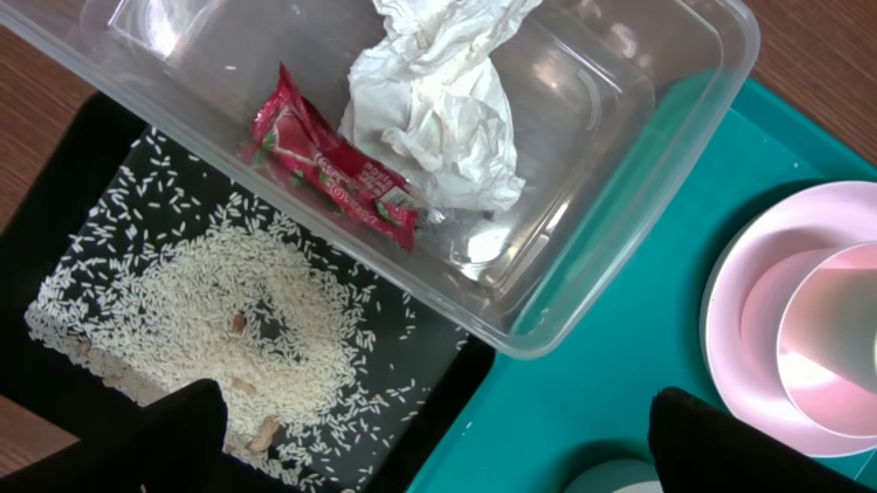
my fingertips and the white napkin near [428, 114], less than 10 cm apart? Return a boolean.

False

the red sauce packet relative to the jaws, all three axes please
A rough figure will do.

Left 7 cm, up 1 cm, forward 17 cm

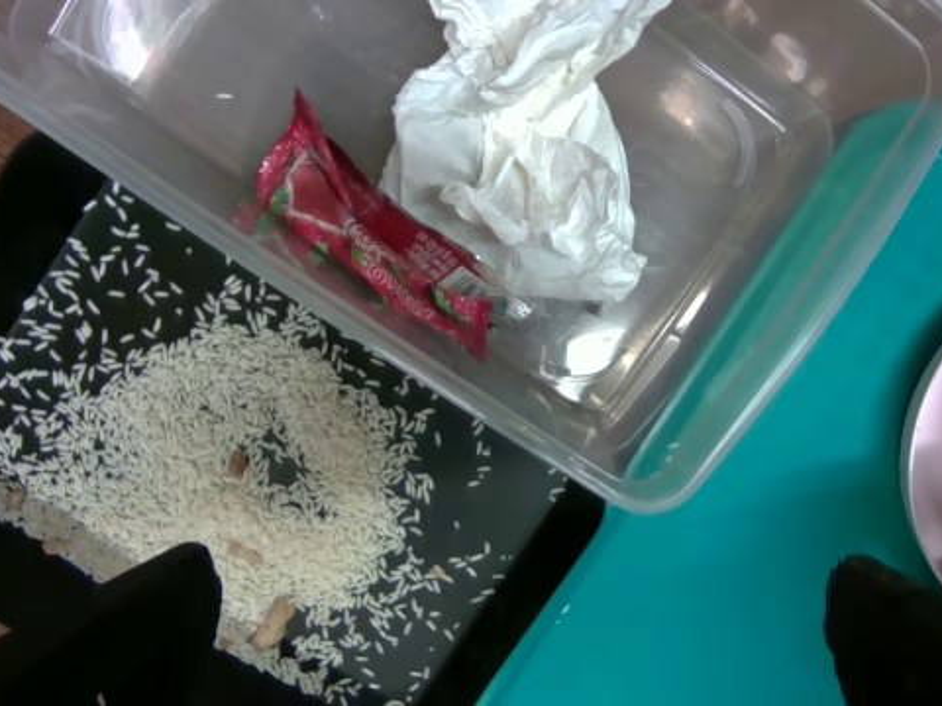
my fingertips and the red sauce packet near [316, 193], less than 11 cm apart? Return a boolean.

False

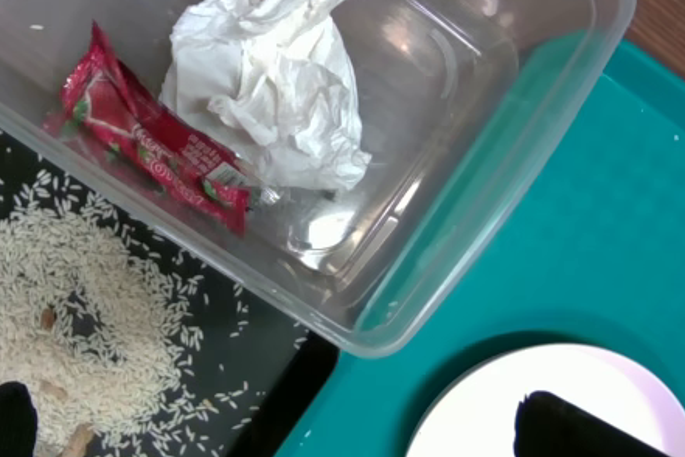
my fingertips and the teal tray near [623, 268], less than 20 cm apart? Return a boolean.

False

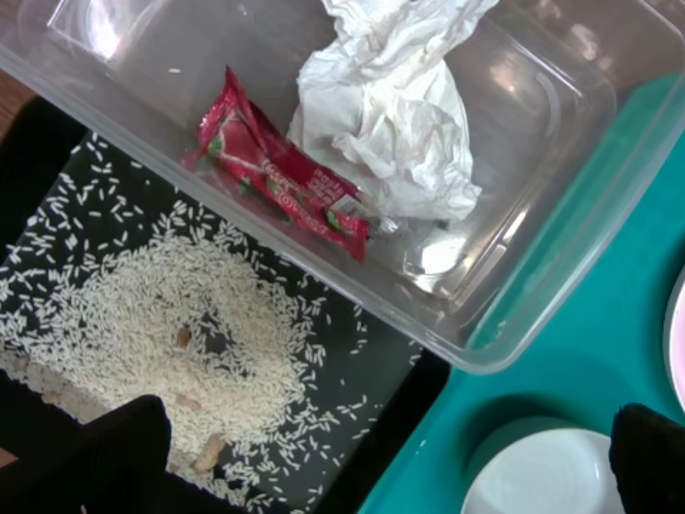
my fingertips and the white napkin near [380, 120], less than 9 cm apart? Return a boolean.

False

